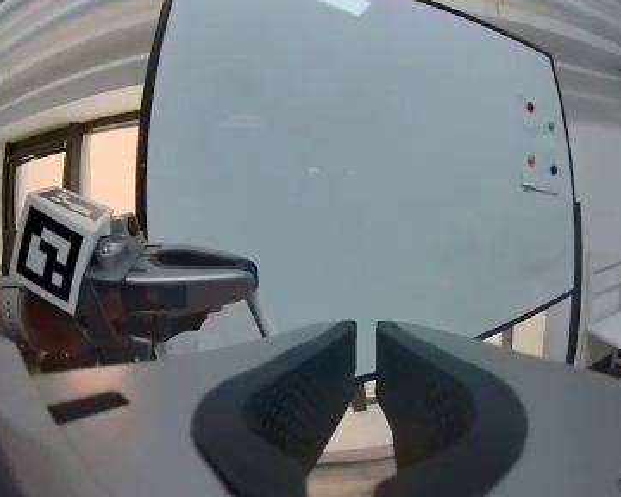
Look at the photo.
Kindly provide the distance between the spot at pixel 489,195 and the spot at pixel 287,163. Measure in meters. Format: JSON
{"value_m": 0.487}
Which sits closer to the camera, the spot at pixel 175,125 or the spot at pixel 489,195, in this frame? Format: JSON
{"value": "spot at pixel 175,125"}
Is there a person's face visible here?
No, no face is visible.
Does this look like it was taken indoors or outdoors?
Indoors, in a room
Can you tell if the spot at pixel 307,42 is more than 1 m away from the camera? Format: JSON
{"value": false}
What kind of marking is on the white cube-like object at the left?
A black and white square fiducial marker
